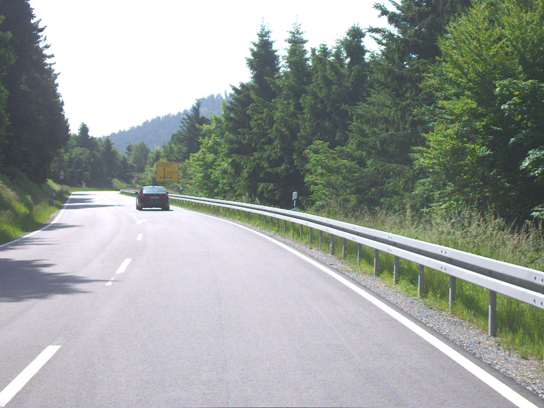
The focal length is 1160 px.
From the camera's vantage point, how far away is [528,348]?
10.5m

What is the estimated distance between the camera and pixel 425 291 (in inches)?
650

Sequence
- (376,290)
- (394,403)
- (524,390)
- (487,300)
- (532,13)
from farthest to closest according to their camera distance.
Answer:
(532,13), (376,290), (487,300), (524,390), (394,403)

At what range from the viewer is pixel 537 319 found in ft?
36.5

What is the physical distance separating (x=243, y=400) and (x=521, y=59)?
78.5 feet

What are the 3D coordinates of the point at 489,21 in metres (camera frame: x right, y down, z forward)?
(5.92, -4.93, 31.70)

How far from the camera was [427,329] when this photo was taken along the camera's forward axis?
12.3 meters

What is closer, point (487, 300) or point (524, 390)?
point (524, 390)

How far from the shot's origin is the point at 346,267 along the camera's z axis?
71.2 ft

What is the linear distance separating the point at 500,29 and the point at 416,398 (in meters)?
26.7

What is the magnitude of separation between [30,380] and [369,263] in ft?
42.9

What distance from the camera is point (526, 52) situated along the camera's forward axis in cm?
3148

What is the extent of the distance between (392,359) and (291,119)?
64.9 meters

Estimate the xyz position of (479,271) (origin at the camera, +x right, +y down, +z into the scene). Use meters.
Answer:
(2.28, 0.74, 12.81)

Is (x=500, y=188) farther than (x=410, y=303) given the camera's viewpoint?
Yes

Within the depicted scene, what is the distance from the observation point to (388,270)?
19825 mm

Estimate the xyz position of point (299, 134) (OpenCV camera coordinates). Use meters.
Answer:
(1.76, -4.46, 75.59)

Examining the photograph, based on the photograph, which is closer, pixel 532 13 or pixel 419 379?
pixel 419 379

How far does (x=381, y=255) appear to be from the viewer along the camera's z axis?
70.5 feet

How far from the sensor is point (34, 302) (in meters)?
15.2

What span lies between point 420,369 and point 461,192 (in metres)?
24.0

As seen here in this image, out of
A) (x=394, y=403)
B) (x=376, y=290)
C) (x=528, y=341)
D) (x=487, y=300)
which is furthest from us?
(x=376, y=290)

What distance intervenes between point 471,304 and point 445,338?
6.54 feet
